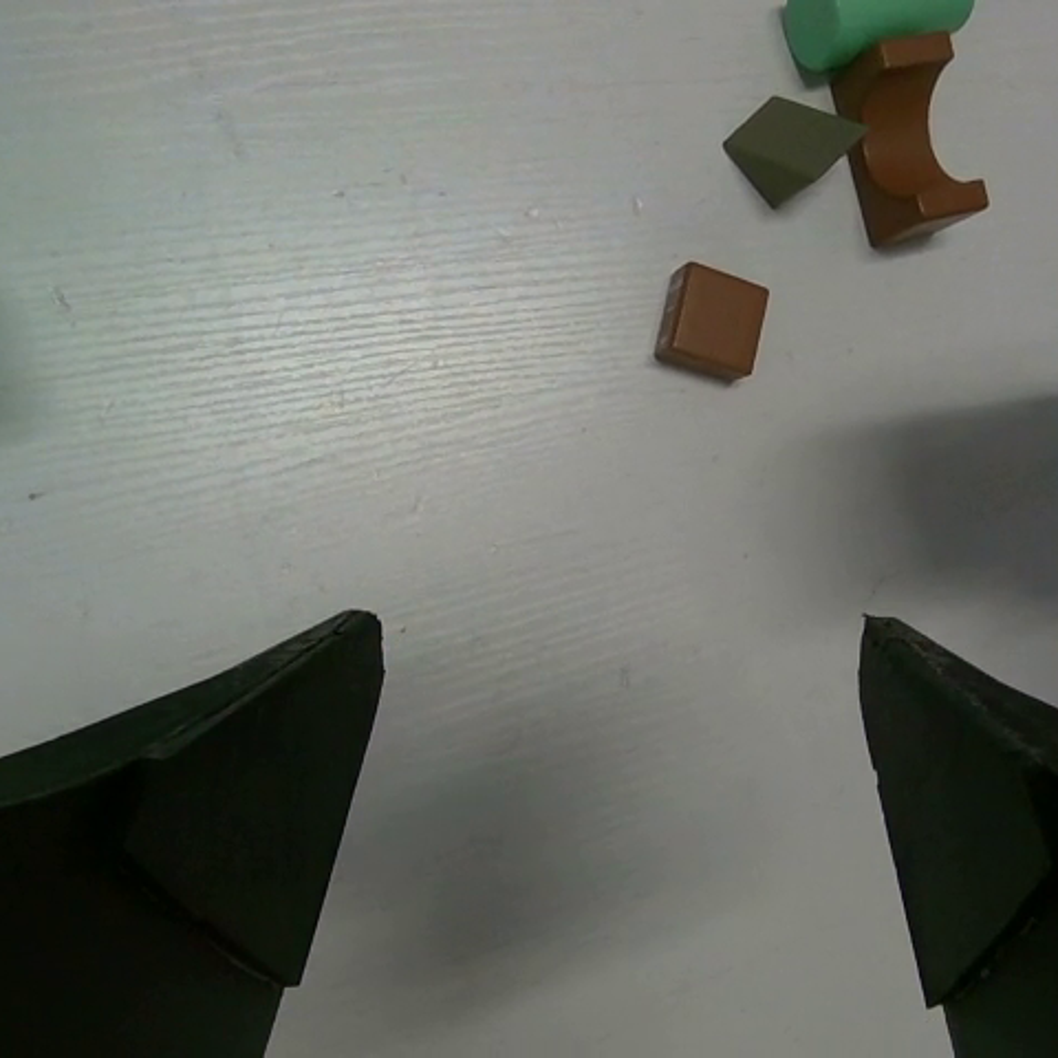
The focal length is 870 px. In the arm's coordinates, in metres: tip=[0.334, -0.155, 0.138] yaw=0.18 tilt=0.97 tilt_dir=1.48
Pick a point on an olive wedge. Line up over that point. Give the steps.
Olive wedge: pixel (792, 150)
Spot straight below the gripper: (485, 605)
Gap right in the picture ≈ 0.092 m
Gap up in the picture ≈ 0.146 m
Picture right, in the arm's axes = (cos(yaw), sin(yaw)) = (cos(0.18), sin(0.18)) = (0.984, 0.179)
Picture up, in the arm's axes = (-sin(yaw), cos(yaw)) = (-0.179, 0.984)
Move = gap right × picture right + gap up × picture up = 0.092 × (0.984, 0.179) + 0.146 × (-0.179, 0.984) = (0.064, 0.160) m
Goal = tip + move = (0.334, -0.155) + (0.064, 0.160) = (0.398, 0.005) m
Length of the move = √(0.064² + 0.160²) = 0.172 m
Lined up already (within 0.02 m)? 0.172 ≥ 0.02, so no
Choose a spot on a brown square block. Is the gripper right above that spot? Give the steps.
Brown square block: pixel (713, 320)
Spot straight below the gripper: (485, 605)
Gap right in the picture ≈ 0.067 m
Gap up in the picture ≈ 0.089 m
Picture right, in the arm's axes = (cos(yaw), sin(yaw)) = (cos(0.18), sin(0.18)) = (0.984, 0.179)
Picture up, in the arm's axes = (-sin(yaw), cos(yaw)) = (-0.179, 0.984)
Move = gap right × picture right + gap up × picture up = 0.067 × (0.984, 0.179) + 0.089 × (-0.179, 0.984) = (0.050, 0.100) m
Goal = tip + move = (0.334, -0.155) + (0.050, 0.100) = (0.384, -0.055) m
Length of the move = √(0.050² + 0.100²) = 0.112 m
Lined up (within 0.02 m)? 0.112 ≥ 0.02, so no
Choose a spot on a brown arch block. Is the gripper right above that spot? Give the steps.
Brown arch block: pixel (911, 137)
Spot straight below the gripper: (485, 605)
Gap right in the picture ≈ 0.141 m
Gap up in the picture ≈ 0.161 m
Picture right, in the arm's axes = (cos(yaw), sin(yaw)) = (cos(0.18), sin(0.18)) = (0.984, 0.179)
Picture up, in the arm's axes = (-sin(yaw), cos(yaw)) = (-0.179, 0.984)
Move = gap right × picture right + gap up × picture up = 0.141 × (0.984, 0.179) + 0.161 × (-0.179, 0.984) = (0.110, 0.184) m
Goal = tip + move = (0.334, -0.155) + (0.110, 0.184) = (0.444, 0.029) m
Length of the move = √(0.110² + 0.184²) = 0.214 m
Lined up (within 0.02 m)? 0.214 ≥ 0.02, so no
